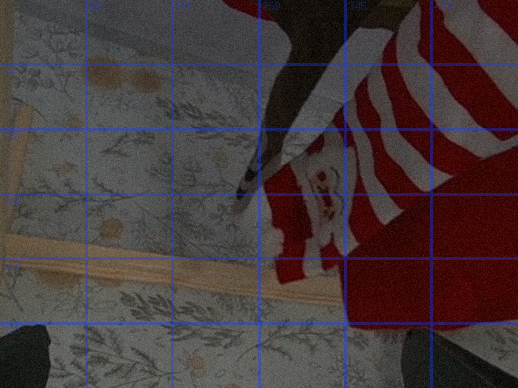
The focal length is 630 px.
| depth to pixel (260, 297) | 0.548 m |
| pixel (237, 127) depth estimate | 0.629 m |
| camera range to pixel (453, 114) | 0.242 m |
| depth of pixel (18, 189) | 0.513 m |
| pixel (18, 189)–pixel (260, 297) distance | 0.225 m |
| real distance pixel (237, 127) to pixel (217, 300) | 0.184 m |
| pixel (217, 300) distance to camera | 0.535 m |
